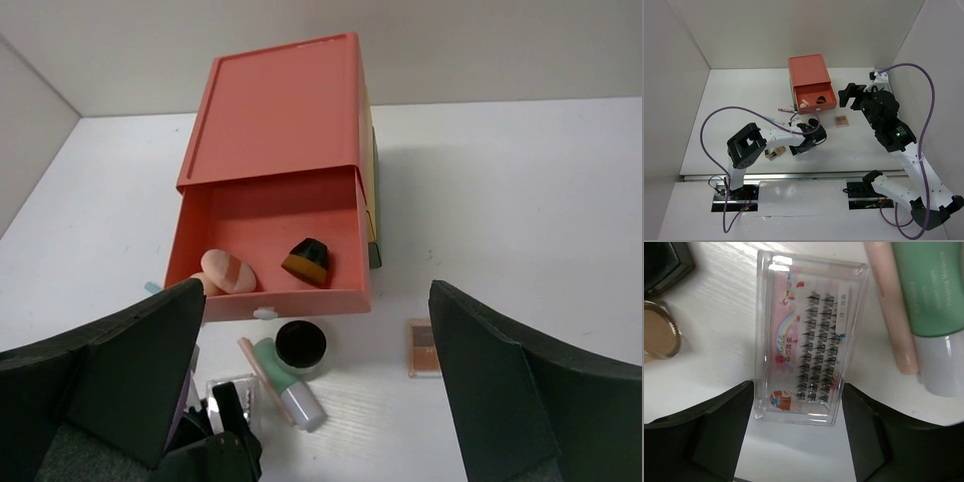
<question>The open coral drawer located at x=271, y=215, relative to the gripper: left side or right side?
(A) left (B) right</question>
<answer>(A) left</answer>
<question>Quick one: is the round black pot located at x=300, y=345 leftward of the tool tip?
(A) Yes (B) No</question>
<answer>(A) Yes</answer>
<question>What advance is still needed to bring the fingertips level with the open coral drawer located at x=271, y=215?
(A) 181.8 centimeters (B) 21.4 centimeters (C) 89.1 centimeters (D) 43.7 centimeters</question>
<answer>(B) 21.4 centimeters</answer>
